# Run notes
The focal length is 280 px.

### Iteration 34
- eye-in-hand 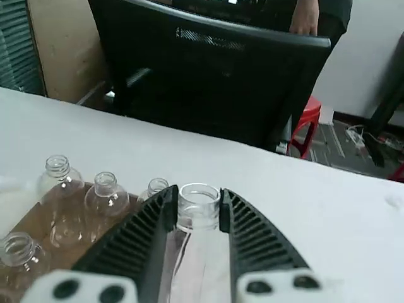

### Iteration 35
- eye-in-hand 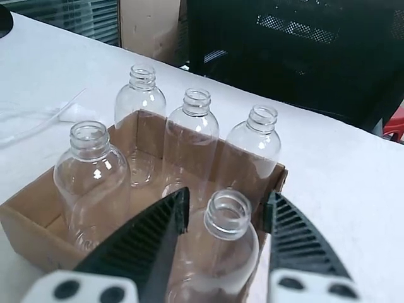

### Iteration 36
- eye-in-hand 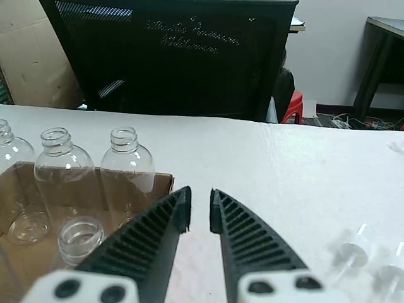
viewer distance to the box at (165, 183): 266 mm.
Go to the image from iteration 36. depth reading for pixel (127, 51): 593 mm.
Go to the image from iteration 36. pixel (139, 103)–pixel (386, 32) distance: 2089 mm.
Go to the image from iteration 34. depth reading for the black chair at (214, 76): 620 mm.
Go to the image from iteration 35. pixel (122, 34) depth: 1186 mm.
